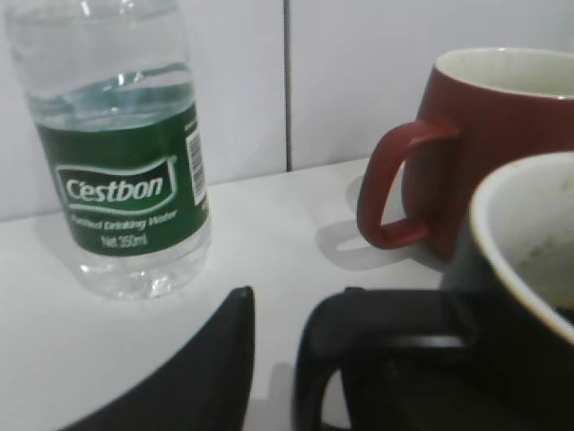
Q: How much distance separates the camera from the handle near <314, 359>?
A: 84mm, roughly.
Q: How do pixel <492, 407> and pixel <570, 144> compare, which is closer to the camera?
A: Pixel <492, 407> is closer to the camera.
Q: Determine whether pixel <210, 406> or pixel <258, 319> is closer to the camera.
A: Pixel <210, 406> is closest.
Q: Next, the distance between the handle near <314, 359> and pixel <98, 174>.
A: 109mm
Q: Could you work out the distance between pixel <564, 124> and pixel <210, 406>?
A: Somewhere around 156mm.
Q: how far away is pixel <98, 174> from the camera in this shot
A: 156mm, roughly.
